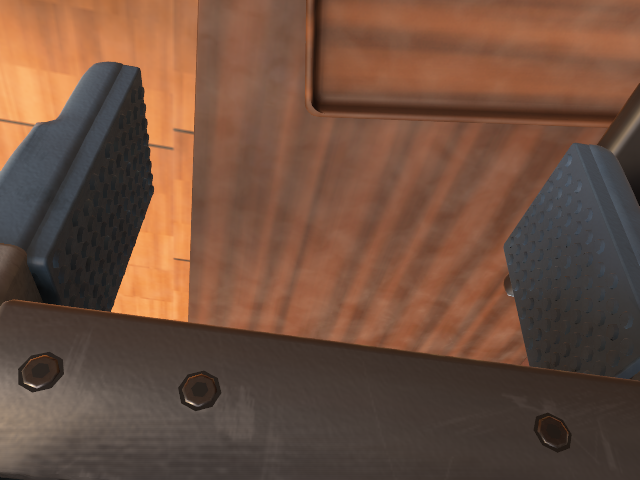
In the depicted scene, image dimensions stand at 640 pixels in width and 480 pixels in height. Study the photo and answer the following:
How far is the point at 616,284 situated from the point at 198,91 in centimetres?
49.1

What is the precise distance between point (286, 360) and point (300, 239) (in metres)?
0.612

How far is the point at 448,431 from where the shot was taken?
6.4 cm

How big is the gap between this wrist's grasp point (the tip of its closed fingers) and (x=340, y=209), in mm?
510

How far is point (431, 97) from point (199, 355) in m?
0.502

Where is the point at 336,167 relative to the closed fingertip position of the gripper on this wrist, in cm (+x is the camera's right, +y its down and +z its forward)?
(1.2, -6.3, 46.4)

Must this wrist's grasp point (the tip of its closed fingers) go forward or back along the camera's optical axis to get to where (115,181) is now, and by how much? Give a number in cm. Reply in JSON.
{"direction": "back", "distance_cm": 2.7}

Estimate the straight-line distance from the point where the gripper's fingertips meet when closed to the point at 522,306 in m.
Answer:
0.055

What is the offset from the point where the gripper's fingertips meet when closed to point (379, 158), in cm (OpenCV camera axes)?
(5.8, -7.2, 45.4)

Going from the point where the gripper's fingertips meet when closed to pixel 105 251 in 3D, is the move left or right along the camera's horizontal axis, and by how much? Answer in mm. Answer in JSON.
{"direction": "left", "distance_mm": 49}

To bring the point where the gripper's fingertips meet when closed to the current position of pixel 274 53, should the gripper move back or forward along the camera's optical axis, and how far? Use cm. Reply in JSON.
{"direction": "forward", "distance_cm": 37.0}

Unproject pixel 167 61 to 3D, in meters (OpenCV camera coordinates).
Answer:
(-0.273, -0.320, 0.959)

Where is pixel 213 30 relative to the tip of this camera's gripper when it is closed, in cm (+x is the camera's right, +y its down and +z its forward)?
(-10.3, -17.2, 35.5)

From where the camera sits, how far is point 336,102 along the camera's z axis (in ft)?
1.738

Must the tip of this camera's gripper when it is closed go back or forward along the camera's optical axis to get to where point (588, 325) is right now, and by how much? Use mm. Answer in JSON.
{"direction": "back", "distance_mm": 26}

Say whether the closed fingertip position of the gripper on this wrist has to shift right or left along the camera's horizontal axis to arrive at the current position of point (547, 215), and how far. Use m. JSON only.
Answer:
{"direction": "right", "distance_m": 0.047}

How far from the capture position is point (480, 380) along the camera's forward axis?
0.069m

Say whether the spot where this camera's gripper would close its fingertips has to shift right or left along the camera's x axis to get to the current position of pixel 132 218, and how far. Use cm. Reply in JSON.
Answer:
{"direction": "left", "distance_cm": 5.0}

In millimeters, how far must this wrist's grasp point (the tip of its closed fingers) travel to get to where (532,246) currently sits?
49

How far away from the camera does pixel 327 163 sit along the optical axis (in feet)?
1.938
